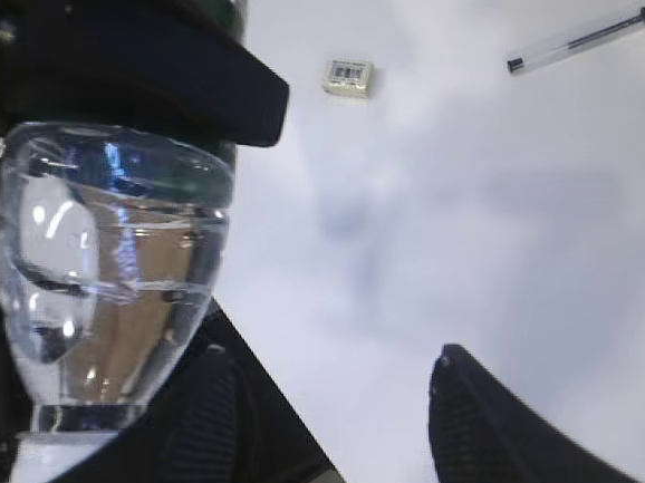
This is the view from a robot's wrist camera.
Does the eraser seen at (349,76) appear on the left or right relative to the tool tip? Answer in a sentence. From the hand's current position, the eraser seen at (349,76) is to the right.
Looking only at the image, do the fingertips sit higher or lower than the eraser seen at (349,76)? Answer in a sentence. The fingertips are lower in the image.
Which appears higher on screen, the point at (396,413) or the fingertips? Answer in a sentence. The fingertips are higher in the photo.
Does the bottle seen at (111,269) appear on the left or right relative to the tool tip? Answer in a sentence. From the hand's current position, the bottle seen at (111,269) is to the left.
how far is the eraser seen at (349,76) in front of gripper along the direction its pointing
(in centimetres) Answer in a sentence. Only counting the approach direction, the eraser seen at (349,76) is forward of the fingertip plane by 29.5 cm.
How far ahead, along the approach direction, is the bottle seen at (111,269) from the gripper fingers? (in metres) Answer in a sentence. The fingertips would come level with the bottle seen at (111,269) after a forward move of 0.018 m.
